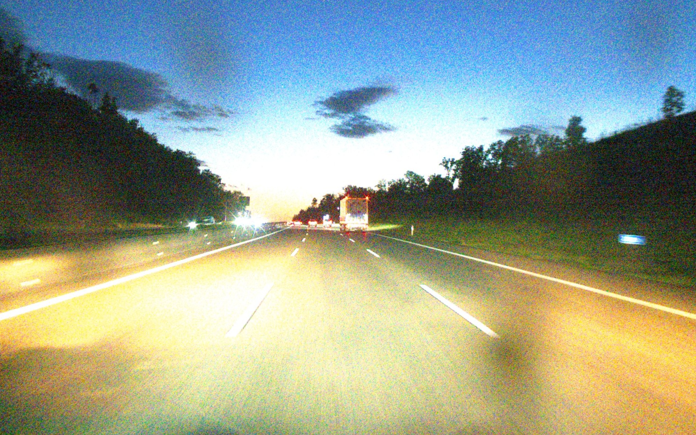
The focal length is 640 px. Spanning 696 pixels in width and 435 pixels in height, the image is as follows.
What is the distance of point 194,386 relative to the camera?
5.59 meters

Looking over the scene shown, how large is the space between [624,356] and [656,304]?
3.91 metres

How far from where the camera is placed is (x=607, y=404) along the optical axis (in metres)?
5.23

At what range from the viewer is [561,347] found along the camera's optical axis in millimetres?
7404

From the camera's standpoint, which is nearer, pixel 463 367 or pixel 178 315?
pixel 463 367

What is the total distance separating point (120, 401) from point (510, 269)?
1459 cm

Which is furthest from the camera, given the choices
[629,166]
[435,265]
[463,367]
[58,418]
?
[629,166]

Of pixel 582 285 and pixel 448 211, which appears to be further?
pixel 448 211

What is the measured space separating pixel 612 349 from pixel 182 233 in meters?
23.3

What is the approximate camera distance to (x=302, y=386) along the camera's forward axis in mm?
5642

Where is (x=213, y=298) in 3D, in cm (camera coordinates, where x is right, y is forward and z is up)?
(-240, 1142, -138)

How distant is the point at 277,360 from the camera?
6.66 m

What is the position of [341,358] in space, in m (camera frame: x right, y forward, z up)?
(-0.07, 6.77, -1.42)

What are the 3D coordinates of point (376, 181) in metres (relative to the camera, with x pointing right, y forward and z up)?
(3.34, 74.10, 3.98)

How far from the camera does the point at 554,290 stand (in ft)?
43.0

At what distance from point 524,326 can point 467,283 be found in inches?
222

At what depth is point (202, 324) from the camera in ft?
29.0

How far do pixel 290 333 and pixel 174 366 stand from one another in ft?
6.65

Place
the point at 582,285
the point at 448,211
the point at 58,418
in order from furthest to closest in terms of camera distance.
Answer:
1. the point at 448,211
2. the point at 582,285
3. the point at 58,418

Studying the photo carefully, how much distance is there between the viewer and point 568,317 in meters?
9.80

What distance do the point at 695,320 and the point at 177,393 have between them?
23.1 ft

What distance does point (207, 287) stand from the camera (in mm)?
13163

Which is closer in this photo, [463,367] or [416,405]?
[416,405]
